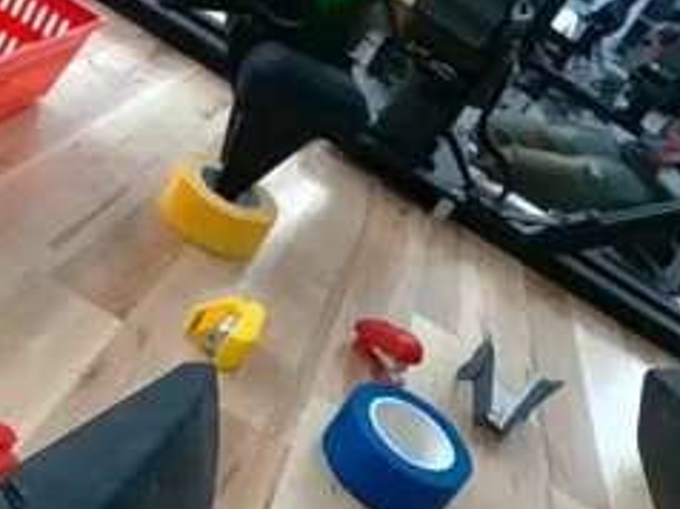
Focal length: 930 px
- the roll at <395, 453> grip opening: 6 cm
- depth of the roll at <395, 453>: 39 cm
